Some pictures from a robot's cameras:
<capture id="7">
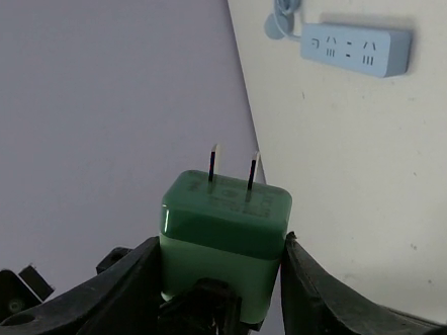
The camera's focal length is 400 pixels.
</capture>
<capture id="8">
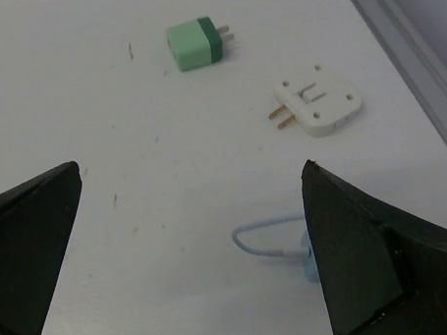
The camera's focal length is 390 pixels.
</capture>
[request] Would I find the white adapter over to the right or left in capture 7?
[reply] right
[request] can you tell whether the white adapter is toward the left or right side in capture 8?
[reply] right
